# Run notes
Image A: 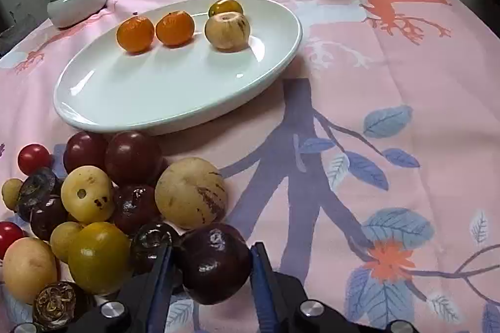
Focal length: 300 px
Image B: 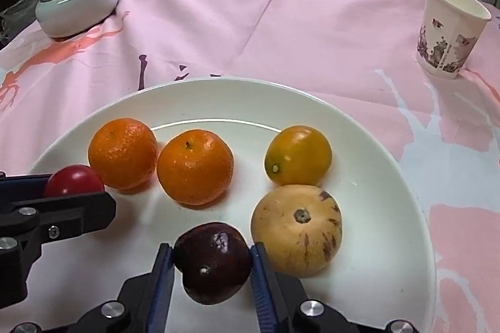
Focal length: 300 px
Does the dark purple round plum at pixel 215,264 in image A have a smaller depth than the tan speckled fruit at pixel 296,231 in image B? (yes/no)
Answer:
Yes
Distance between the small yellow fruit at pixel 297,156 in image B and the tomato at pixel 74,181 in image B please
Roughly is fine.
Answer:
4 inches
